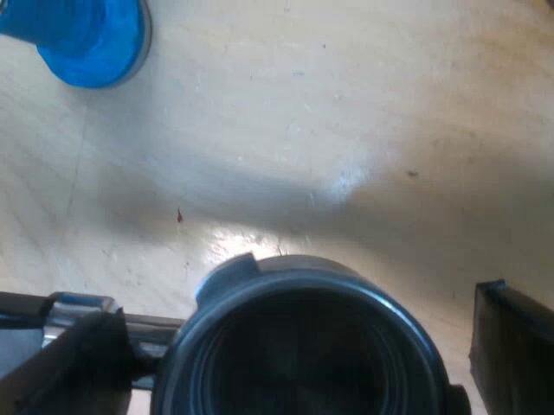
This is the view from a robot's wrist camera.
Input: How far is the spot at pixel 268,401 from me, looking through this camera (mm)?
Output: around 123 mm
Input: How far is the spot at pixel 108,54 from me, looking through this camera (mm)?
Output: around 221 mm
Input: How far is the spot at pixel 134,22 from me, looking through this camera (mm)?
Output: around 220 mm
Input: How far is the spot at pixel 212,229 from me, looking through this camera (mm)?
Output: around 238 mm
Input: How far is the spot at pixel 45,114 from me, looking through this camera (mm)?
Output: around 249 mm
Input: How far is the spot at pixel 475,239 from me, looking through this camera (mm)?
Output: around 211 mm
